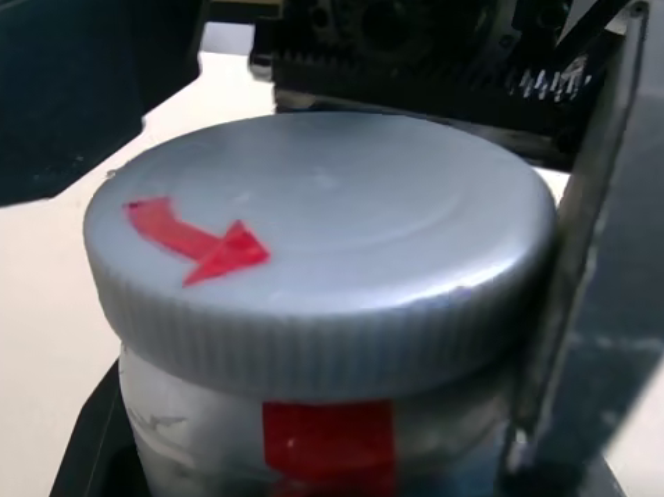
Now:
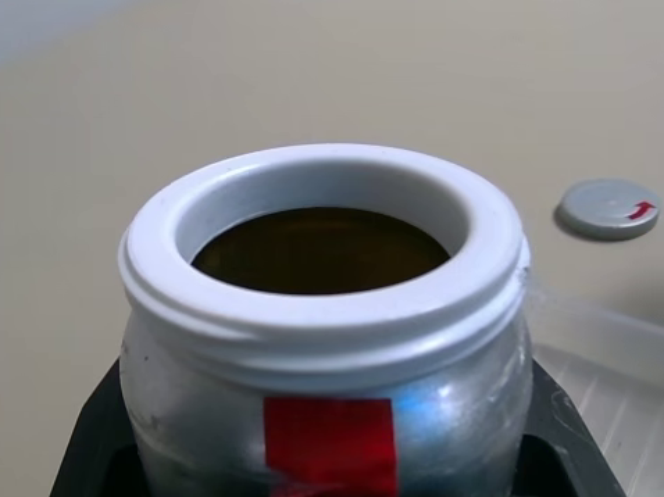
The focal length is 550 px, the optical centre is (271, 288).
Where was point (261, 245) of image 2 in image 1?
moved
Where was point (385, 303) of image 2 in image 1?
moved
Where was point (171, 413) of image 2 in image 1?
on the gripper
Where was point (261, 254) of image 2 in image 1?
moved
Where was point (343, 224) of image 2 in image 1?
moved
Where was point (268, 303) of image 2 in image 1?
moved
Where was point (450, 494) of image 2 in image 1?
on the gripper
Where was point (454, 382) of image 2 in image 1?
moved
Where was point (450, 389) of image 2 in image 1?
moved
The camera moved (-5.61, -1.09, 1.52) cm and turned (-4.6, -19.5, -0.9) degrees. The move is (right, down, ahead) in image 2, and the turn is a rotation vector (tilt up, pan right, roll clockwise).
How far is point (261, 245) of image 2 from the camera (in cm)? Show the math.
Same point in image 1: it moved, so can't triangulate
Estimated depth ≈ 9.4 cm
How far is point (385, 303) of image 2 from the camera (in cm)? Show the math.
Same point in image 1: it moved, so can't triangulate
Estimated depth ≈ 6.2 cm
